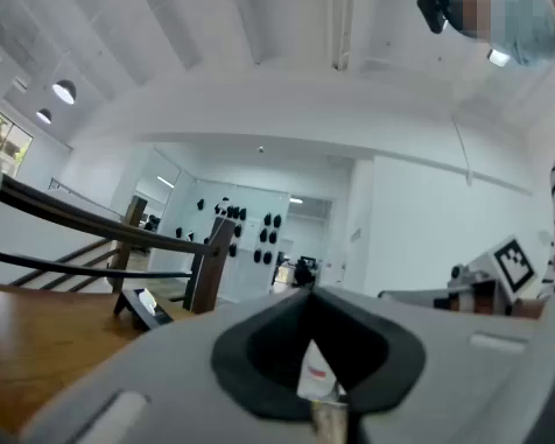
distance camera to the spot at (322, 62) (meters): 1.91
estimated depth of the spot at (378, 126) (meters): 1.49
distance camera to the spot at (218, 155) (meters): 4.32
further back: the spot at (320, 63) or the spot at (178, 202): spot at (178, 202)
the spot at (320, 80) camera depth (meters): 1.80
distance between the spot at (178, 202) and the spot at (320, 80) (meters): 3.94
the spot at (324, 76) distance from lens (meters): 1.80
